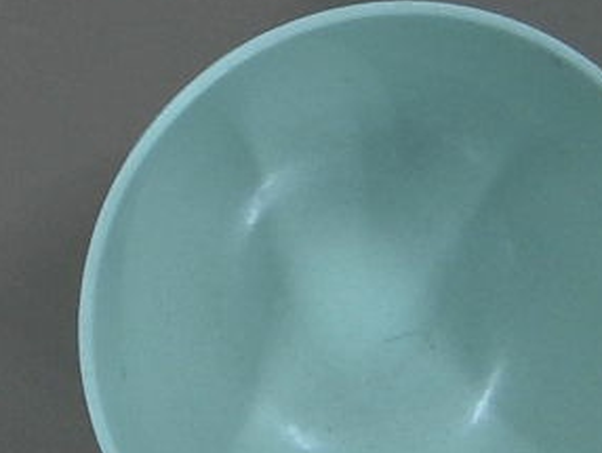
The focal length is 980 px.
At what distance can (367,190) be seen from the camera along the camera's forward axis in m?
0.261

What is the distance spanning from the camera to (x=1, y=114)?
0.243 metres

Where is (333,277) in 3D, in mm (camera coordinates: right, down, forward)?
(8, 13, 262)

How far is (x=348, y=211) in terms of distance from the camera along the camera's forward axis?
0.261m

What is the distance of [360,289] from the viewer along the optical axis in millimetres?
264

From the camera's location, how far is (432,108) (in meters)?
0.244

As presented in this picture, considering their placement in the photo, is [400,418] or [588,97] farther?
[400,418]

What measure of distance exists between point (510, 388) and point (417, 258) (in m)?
0.039

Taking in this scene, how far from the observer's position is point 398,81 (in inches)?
9.14

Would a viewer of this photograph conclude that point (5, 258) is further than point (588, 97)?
Yes

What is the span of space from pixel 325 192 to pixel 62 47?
0.257 ft

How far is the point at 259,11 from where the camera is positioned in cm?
25.3

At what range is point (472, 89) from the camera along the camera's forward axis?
233mm

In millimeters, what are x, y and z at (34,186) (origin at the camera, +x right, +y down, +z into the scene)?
(-69, -10, 247)

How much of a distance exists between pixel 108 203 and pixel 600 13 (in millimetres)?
149

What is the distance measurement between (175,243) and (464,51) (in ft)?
0.263

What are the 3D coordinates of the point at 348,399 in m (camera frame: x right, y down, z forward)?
(0.012, 0.045, 0.264)

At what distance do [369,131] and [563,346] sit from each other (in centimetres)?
7.0

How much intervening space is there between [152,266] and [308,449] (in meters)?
0.067

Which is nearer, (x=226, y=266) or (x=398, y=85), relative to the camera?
(x=398, y=85)

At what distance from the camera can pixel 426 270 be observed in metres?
0.266
